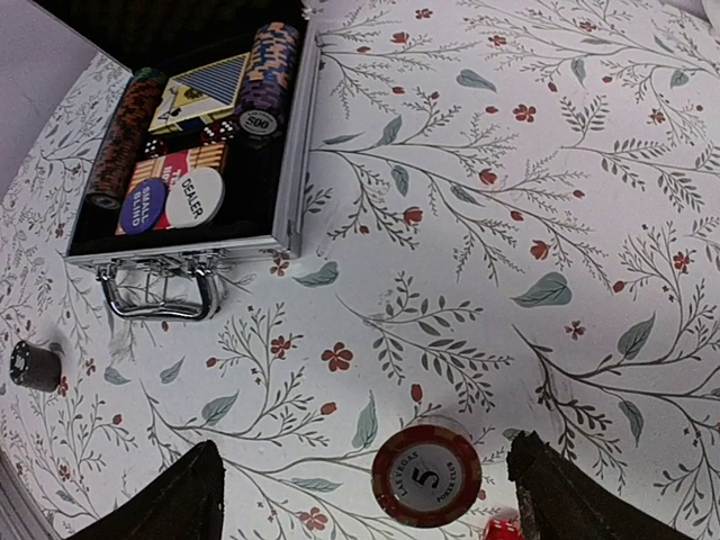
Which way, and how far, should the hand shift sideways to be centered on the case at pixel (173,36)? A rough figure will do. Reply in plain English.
Taken left-right from the claw, the case at pixel (173,36) is located 18 centimetres to the left.
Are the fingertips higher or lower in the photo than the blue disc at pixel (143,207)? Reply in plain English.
The fingertips are lower in the photo.
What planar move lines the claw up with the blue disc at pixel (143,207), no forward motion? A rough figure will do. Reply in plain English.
The alignment correction needed for the blue disc at pixel (143,207) in the gripper's own frame is 16 centimetres to the left and 2 centimetres up.
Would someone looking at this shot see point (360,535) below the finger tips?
Yes.
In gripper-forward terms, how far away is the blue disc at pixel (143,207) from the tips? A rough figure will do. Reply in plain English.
Looking down the gripper's axis, the fingertips are behind the blue disc at pixel (143,207) by 18 centimetres.
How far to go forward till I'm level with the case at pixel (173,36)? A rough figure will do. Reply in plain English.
The case at pixel (173,36) lies ahead of the gripper tips, along the gripper axis, by 29 centimetres.
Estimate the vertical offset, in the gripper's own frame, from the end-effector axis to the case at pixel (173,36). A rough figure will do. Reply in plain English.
In the gripper's own frame, the vertical correction needed to align with the case at pixel (173,36) is 16 centimetres up.
